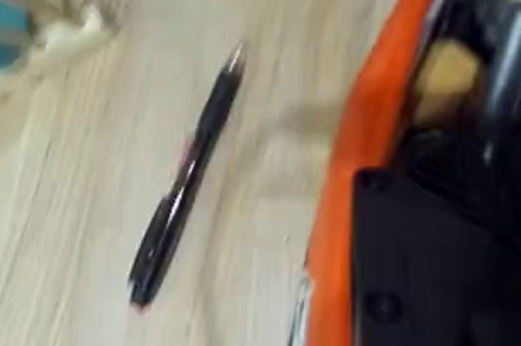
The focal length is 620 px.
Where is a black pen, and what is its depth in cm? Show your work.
Position in the image: (172, 211)
Edges: (134, 306), (238, 46)
Size in the image = √((238 - 134)² + (306 - 46)²) = 280 px
Real size ≈ 14.1 cm
Distance from the camera = focal length × real size / size in the image = 620 × 14.1 / 280 = 31.2 cm
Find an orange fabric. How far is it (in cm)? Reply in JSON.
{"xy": [365, 131], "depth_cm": 19.7}
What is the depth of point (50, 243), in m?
0.330
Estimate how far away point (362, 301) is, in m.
0.125
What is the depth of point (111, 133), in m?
0.334
